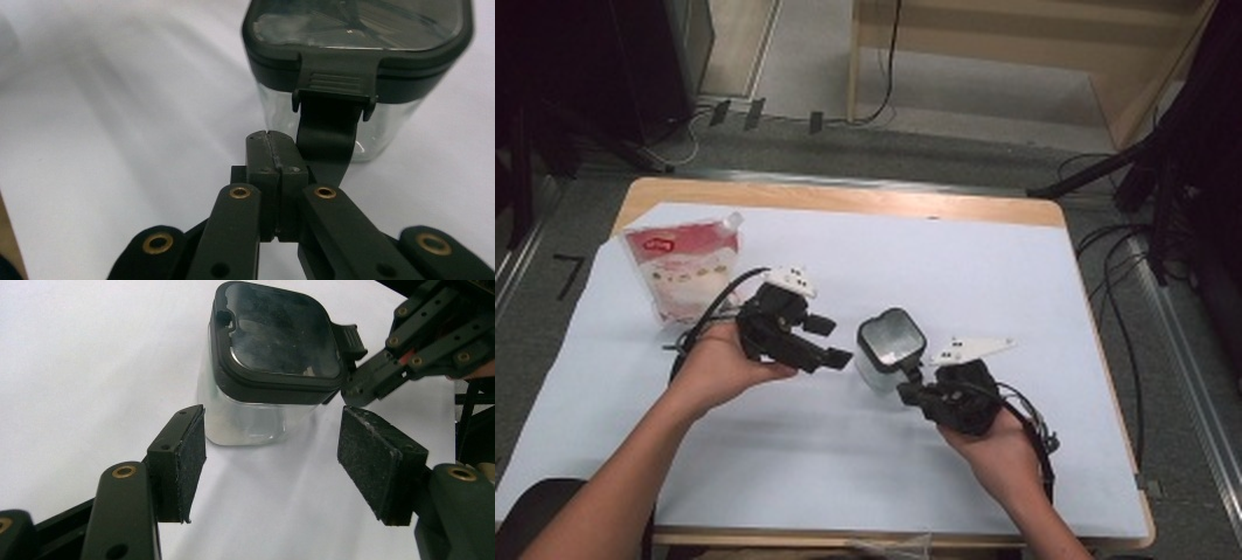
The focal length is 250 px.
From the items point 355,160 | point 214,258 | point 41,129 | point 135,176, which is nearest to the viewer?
point 214,258

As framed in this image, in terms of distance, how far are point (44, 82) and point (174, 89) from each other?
143 mm

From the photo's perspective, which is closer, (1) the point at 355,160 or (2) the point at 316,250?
(2) the point at 316,250

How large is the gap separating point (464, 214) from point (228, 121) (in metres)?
0.138

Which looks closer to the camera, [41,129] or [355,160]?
[355,160]

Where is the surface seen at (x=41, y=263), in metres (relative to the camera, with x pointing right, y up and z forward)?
(-0.130, -0.078, 0.159)

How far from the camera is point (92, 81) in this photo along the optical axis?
224 mm

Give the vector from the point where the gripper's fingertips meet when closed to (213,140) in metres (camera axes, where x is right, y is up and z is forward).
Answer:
(-0.031, 0.008, 0.059)

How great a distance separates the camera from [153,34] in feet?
0.766

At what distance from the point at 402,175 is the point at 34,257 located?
0.751 ft

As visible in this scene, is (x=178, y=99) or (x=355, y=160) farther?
(x=178, y=99)

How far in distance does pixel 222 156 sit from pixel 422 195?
113mm

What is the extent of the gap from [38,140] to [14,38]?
165 mm

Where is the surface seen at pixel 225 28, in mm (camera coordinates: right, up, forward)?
(-18, 96, 216)

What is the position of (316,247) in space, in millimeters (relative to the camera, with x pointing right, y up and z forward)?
(18, -28, 66)

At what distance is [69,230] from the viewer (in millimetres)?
165

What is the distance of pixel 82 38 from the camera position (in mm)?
255

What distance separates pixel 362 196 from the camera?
0.136 metres

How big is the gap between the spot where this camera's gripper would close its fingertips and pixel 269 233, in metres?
0.040

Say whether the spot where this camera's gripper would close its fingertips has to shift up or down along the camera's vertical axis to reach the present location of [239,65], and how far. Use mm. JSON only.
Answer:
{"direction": "up", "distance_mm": 65}

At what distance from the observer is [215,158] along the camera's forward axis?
0.165 m

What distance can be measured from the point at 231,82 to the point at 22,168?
17.8 cm

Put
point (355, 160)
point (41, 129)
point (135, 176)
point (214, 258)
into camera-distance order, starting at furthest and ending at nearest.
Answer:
point (41, 129) > point (135, 176) > point (355, 160) > point (214, 258)

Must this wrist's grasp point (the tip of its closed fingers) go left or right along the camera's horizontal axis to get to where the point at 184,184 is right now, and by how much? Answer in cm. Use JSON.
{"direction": "left", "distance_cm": 4.8}

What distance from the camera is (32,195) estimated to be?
0.605ft

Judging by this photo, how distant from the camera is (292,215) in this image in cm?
7.8

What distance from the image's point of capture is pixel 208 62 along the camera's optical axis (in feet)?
0.665
